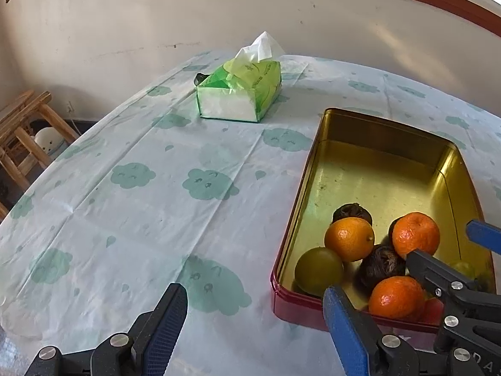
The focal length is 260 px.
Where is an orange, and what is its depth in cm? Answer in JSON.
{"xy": [348, 237], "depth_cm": 18.1}
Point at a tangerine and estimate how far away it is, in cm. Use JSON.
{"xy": [398, 297], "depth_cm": 14.9}
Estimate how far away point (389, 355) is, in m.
0.07
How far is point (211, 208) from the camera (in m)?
0.26
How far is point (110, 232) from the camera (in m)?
0.24
